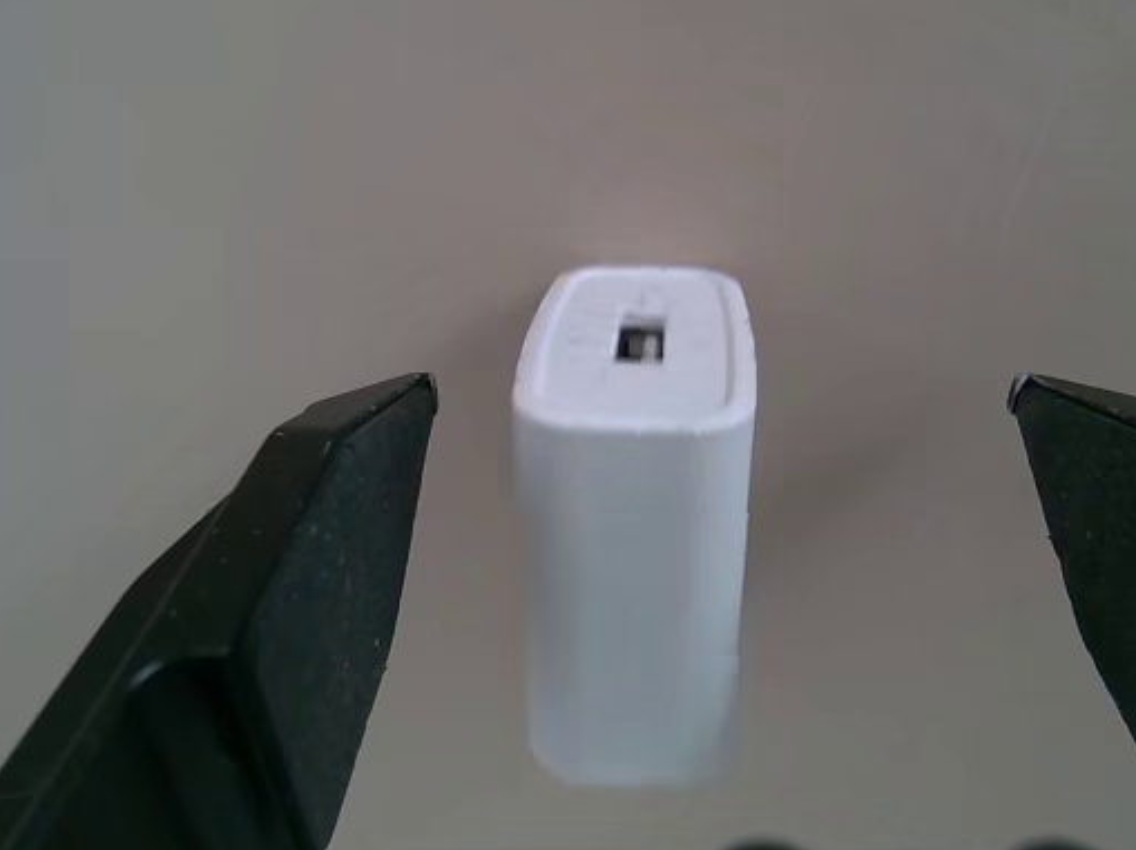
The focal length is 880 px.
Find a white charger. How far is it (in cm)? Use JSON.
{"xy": [634, 538], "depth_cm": 8.9}
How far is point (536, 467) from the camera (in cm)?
9.0
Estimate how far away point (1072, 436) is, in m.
0.091
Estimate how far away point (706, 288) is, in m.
0.114
